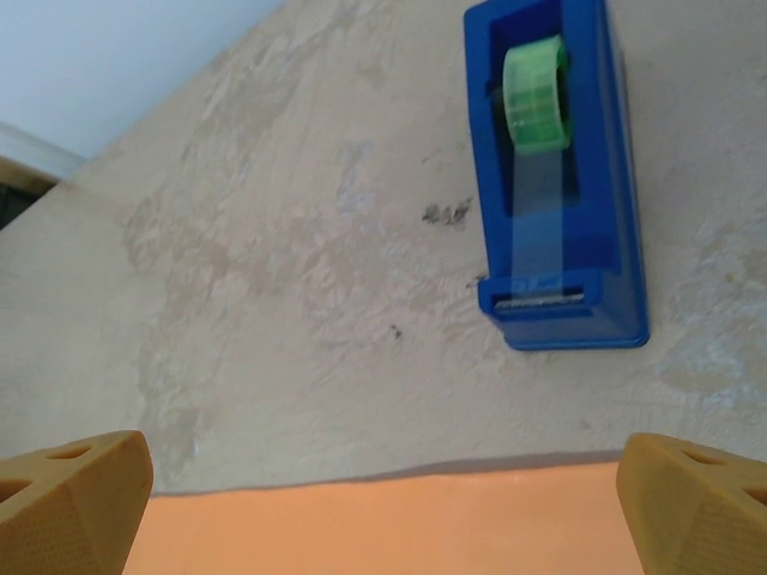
jaw tip to the green tape roll distance: 15 cm
